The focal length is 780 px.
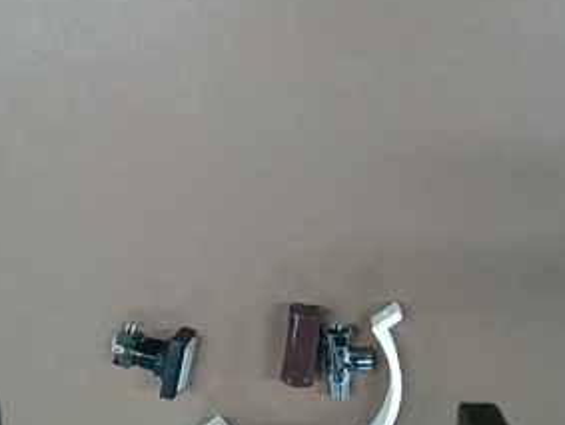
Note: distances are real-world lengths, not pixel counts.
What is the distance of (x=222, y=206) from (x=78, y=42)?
0.17m

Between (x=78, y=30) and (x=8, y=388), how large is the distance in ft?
0.99

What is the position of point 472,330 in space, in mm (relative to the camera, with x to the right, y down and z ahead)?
(155, 95, 642)

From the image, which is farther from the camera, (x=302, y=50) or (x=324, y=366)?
(x=324, y=366)

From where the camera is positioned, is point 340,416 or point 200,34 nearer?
point 200,34

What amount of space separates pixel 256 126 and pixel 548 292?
0.891 feet

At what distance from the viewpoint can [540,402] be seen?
0.65 m

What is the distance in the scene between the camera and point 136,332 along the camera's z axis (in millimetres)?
643

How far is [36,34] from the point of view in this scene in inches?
23.44

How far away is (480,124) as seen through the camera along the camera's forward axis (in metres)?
0.61

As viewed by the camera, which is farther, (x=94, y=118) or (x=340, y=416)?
(x=340, y=416)

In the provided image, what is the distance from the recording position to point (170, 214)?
24.57 inches

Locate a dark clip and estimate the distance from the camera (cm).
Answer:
(302,348), 62.0 cm

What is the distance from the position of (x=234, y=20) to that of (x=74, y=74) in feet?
0.44

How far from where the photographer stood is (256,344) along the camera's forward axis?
64.6 centimetres

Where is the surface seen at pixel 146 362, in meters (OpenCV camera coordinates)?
(-0.109, 0.119, 0.627)

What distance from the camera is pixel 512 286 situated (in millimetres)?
634

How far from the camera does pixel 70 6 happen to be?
1.937 feet

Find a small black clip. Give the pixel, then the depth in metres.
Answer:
(158,354), 0.627 metres
